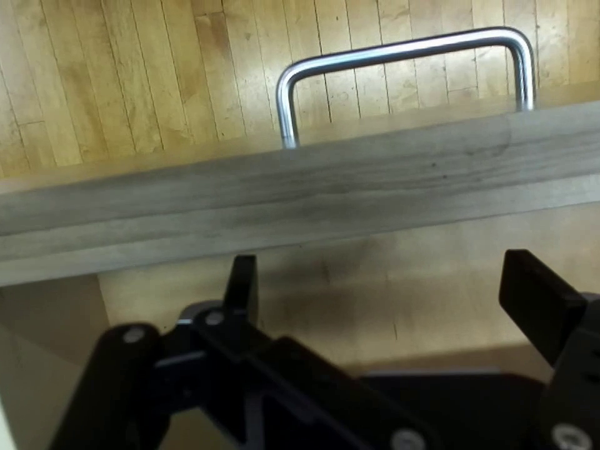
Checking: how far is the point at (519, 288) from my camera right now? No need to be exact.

The z-distance from the camera to the point at (519, 288) is 15 cm.

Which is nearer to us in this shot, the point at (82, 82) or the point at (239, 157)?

When the point at (82, 82) and the point at (239, 157) are compared by distance to the camera, the closer is the point at (239, 157).

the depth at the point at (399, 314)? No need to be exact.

The point at (399, 314) appears at a camera distance of 25 cm.

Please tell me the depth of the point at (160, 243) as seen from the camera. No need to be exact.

The point at (160, 243) sits 14 cm from the camera.

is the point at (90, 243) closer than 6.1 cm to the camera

No.

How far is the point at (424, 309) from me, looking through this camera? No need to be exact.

In camera coordinates, the point at (424, 309) has a depth of 25 cm.

